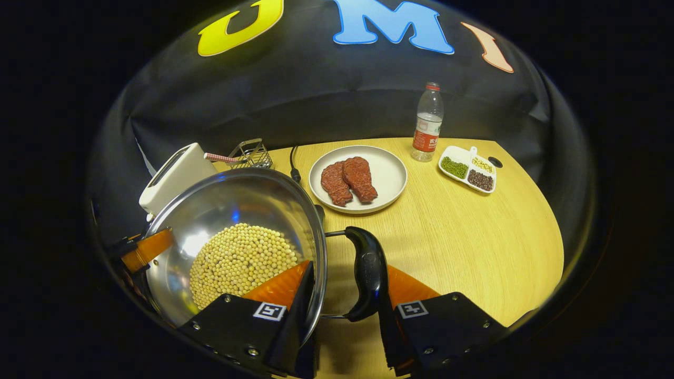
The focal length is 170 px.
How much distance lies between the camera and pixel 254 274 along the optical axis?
15.6 centimetres

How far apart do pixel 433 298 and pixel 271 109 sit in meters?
0.517

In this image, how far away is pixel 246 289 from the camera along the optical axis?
5.49 inches

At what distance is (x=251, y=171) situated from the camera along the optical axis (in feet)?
0.606

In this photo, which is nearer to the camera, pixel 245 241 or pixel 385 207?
pixel 245 241

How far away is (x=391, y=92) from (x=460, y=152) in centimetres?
26.8

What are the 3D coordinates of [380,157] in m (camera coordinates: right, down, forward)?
(0.103, -0.102, 0.395)

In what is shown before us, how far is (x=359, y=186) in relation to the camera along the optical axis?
324mm

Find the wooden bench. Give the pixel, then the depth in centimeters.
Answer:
(474, 242), 21.9 centimeters

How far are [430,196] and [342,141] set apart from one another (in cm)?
31.6

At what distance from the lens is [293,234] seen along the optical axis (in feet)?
0.608

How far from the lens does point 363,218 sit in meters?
0.302

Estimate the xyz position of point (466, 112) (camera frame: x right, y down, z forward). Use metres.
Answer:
(0.412, -0.295, 0.362)

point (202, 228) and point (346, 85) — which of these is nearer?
point (202, 228)

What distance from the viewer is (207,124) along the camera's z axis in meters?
0.352

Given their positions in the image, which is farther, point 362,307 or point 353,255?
point 353,255

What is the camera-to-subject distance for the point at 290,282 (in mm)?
94

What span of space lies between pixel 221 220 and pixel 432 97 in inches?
18.74
